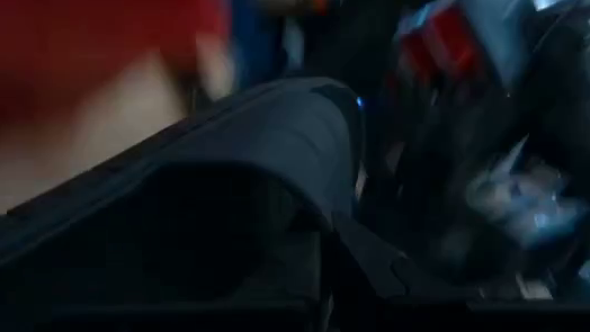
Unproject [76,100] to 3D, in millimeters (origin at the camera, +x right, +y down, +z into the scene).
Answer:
(-192, -57, 313)

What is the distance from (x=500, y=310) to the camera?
35mm

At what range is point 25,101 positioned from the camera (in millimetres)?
267

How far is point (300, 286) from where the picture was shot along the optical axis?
63 mm

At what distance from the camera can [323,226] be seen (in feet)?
0.302

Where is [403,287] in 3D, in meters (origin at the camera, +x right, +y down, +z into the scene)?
(0.018, 0.021, 0.062)

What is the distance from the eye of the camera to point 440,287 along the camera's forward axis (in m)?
0.062

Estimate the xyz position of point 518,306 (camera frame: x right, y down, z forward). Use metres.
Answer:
(0.022, 0.014, 0.036)

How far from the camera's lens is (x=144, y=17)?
338 millimetres

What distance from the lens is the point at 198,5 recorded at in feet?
1.050

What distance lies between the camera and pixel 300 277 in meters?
0.066

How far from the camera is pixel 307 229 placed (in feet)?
0.298
